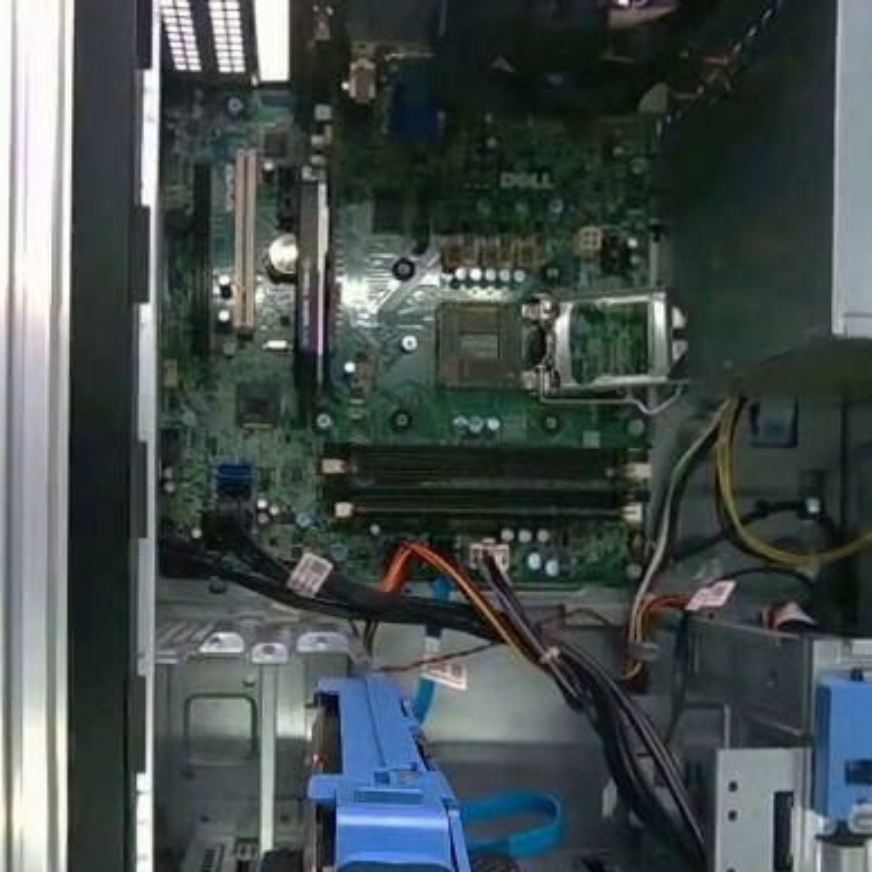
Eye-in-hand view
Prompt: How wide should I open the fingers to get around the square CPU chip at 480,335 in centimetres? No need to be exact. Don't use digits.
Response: Four centimetres

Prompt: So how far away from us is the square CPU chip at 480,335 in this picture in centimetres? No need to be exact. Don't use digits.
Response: Forty-five centimetres

